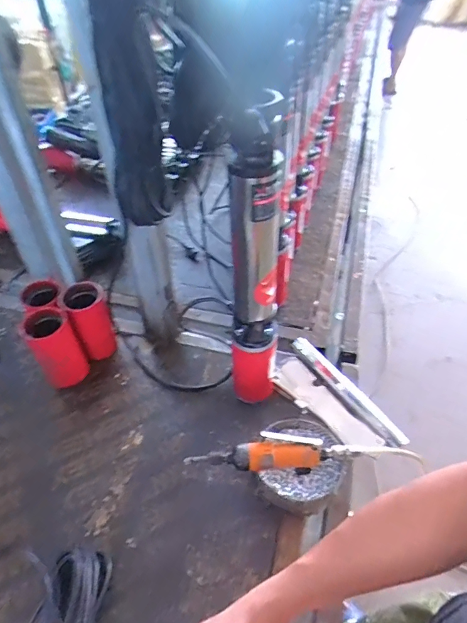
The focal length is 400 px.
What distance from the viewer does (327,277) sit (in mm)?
1021

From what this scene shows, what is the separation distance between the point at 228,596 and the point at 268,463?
0.18m

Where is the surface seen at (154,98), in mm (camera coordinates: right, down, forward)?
(-93, -251, 476)

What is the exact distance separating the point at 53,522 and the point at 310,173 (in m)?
0.95

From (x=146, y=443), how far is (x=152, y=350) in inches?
8.49

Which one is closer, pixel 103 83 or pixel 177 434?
pixel 103 83

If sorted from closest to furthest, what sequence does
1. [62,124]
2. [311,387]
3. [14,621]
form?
[14,621]
[311,387]
[62,124]

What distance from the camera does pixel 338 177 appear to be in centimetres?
138.9

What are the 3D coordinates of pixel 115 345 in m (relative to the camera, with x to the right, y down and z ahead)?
(-0.255, 0.074, 0.870)

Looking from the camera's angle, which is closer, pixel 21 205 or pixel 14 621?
pixel 14 621

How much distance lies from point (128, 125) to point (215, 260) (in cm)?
64.3

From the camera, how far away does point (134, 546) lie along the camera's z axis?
0.60 m

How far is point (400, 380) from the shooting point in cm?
193.0

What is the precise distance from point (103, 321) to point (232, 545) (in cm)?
47.3

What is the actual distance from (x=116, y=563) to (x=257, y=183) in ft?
1.83

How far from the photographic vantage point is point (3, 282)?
41.24 inches

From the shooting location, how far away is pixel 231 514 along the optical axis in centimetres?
63.1

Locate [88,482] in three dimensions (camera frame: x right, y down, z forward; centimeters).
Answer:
(-24.3, 28.6, 67.6)

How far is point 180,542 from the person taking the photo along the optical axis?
60.7cm

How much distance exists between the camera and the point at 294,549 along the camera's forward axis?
23.43 inches

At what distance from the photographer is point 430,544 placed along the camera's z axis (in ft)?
1.29

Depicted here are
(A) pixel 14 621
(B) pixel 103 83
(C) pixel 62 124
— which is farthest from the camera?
(C) pixel 62 124

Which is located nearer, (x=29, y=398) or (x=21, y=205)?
(x=21, y=205)
